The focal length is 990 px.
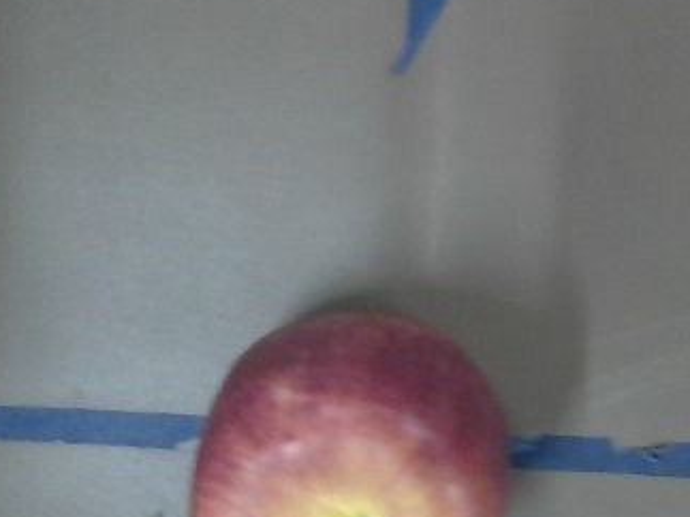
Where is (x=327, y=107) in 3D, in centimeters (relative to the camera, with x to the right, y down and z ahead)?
(-0.4, -3.9, 26.0)

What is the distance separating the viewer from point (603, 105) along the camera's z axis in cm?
24.9

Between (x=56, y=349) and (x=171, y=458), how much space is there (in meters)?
0.043

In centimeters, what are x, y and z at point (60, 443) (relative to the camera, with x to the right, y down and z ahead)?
(-7.8, 5.1, 28.3)

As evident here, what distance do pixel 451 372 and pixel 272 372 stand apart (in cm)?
4.1

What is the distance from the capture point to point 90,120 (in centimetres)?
27.1

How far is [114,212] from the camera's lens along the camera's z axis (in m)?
0.273

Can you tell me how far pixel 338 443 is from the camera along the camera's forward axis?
217 mm

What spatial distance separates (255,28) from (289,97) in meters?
0.019

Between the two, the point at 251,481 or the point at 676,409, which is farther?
the point at 676,409

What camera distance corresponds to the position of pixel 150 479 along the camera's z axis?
0.280m

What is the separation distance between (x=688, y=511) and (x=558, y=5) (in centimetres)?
13.8

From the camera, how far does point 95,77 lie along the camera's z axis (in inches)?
10.59

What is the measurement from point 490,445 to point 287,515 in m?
0.048

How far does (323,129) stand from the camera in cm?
26.1

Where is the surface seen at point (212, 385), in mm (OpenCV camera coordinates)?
(-36, 35, 275)

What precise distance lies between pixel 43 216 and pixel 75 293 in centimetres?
2.2

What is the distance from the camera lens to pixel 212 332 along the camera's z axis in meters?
0.273

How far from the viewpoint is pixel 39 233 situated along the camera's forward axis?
0.907 ft

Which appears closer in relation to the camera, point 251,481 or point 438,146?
point 251,481
